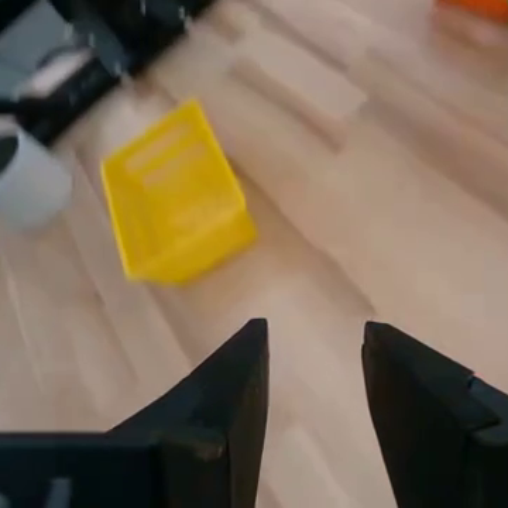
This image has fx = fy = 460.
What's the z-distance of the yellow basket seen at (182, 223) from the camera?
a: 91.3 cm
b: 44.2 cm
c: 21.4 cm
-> b
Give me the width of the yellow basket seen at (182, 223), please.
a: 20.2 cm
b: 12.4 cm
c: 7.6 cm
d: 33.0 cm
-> b
